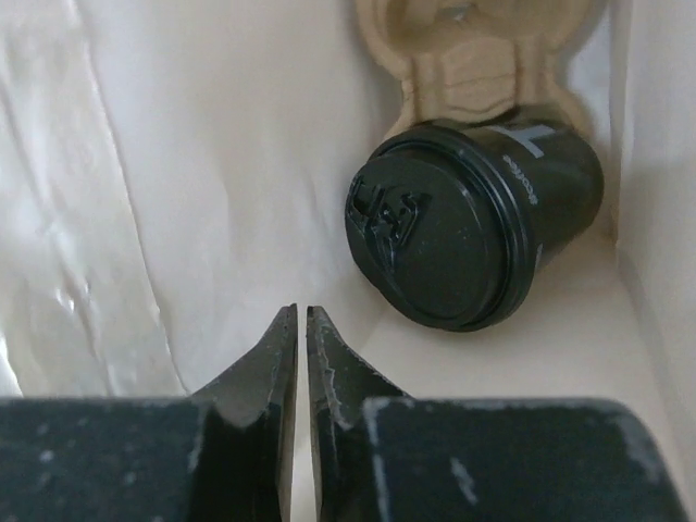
Query: From where the camera stands, is the spot at pixel x=612, y=94 or the spot at pixel x=178, y=460 closer?
Result: The spot at pixel x=178, y=460.
Query: I want to know how far the spot at pixel x=178, y=460 is from the spot at pixel x=277, y=355. Roughly is fine. Write numbers in words.
Result: Seven centimetres.
Query: Give me the range from the camera to the spot at pixel x=326, y=392. Roughly is fine. Write numbers in words.
Result: Eight centimetres.
Query: Report the depth value at the spot at pixel x=277, y=355. Roughly is fine. Write numbers in words.
Result: Ten centimetres.
Query: From the viewpoint of this shot, is the spot at pixel x=2, y=461 under 4 centimetres away? Write 1 for yes and 0 for no.
Result: 1
Query: Tell me the distance from the viewpoint to the spot at pixel x=458, y=437. Roughly is fine. Write numbers in words.
Result: Three centimetres.
Query: I need the actual distance from the spot at pixel x=612, y=94 to the spot at pixel x=605, y=39, not the on-screen one. Roughly is fine. Write numbers in words.
Result: Three centimetres.
